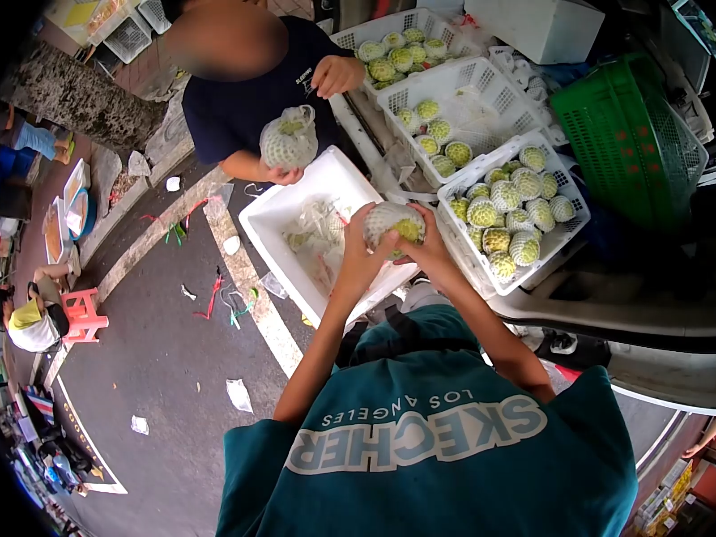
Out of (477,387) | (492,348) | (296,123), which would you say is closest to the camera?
(477,387)

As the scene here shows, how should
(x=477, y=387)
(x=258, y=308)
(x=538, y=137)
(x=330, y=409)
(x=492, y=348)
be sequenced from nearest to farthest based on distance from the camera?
(x=477, y=387)
(x=330, y=409)
(x=492, y=348)
(x=538, y=137)
(x=258, y=308)

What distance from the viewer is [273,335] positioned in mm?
1371

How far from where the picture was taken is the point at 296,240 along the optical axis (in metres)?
1.105

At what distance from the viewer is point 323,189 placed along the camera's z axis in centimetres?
111.7

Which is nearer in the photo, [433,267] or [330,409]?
[330,409]

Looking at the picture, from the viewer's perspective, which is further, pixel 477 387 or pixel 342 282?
pixel 342 282

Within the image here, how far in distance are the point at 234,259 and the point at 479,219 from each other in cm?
121.6

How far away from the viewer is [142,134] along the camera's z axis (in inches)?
45.52

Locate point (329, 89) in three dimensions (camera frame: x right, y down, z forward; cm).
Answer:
(-4.8, -26.3, 34.2)

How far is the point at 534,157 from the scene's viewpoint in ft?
2.313

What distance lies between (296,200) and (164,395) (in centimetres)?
164.9

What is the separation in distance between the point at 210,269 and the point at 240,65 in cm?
129.4

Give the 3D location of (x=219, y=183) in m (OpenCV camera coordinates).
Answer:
(-0.807, -0.485, 1.389)

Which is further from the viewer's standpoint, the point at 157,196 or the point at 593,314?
the point at 157,196

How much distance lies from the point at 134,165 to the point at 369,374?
1.845m

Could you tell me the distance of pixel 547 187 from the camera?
0.726m

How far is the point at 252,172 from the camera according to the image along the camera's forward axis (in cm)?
50.4

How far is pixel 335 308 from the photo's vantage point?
1.184 ft

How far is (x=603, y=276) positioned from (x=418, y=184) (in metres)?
0.704

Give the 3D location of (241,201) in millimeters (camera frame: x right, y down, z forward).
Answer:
(-643, -359, 1380)

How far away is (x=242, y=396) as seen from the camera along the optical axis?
1.323 m

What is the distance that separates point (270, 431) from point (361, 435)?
0.121 metres
